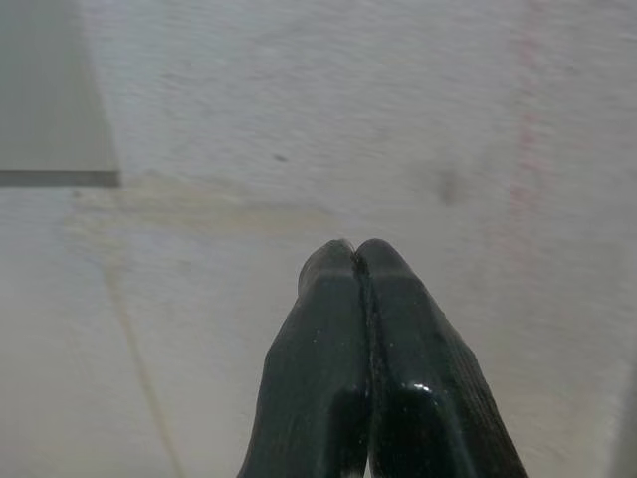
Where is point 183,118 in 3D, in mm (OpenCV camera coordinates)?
(-70, -61, 209)

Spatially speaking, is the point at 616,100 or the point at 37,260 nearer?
the point at 616,100

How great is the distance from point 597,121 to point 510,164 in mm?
35

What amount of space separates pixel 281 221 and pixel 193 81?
0.273 ft

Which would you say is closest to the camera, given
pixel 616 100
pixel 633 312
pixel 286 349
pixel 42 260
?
pixel 286 349

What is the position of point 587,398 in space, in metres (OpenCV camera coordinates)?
(0.143, 0.087, 0.212)

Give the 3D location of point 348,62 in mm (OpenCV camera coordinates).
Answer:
(13, -75, 176)

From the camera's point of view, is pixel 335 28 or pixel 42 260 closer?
pixel 335 28

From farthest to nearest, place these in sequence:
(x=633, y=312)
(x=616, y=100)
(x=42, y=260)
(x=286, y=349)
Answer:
(x=42, y=260)
(x=633, y=312)
(x=616, y=100)
(x=286, y=349)

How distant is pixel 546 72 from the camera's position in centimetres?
15.6

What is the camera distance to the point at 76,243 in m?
0.276

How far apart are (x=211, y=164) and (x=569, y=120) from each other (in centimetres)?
16.9

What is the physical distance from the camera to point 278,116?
7.68 inches

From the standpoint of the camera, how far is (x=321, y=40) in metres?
0.175

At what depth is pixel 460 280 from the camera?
0.205m

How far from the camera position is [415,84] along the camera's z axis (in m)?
0.171

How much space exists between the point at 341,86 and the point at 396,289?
0.134 metres

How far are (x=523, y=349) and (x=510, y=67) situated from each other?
0.141 meters

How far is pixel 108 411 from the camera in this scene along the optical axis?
35.8 cm

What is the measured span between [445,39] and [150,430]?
37.1 centimetres

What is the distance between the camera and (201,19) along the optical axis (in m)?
0.185

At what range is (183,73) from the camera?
0.198 meters

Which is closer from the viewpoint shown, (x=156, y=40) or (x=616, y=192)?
(x=616, y=192)
